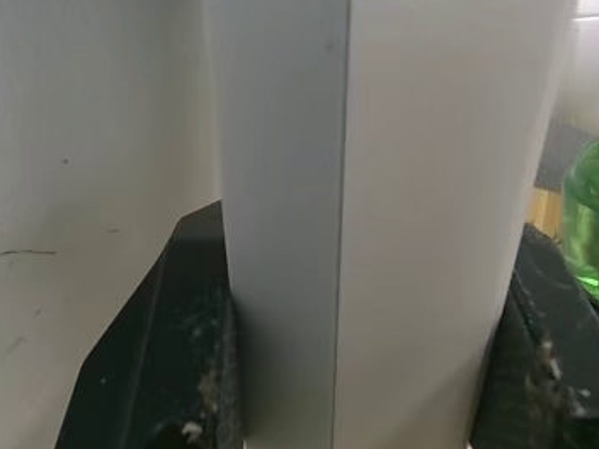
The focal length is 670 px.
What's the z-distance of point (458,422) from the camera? Around 7.5 centimetres.
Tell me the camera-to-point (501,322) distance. I'd say 6.9 centimetres.
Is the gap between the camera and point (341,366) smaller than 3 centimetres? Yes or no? no
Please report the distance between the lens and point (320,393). It's about 7.1 centimetres away.
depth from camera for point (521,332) The depth is 6.4 centimetres.
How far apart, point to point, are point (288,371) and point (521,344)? Roughly 2.3 centimetres in a straight line.
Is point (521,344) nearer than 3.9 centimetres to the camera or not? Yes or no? no
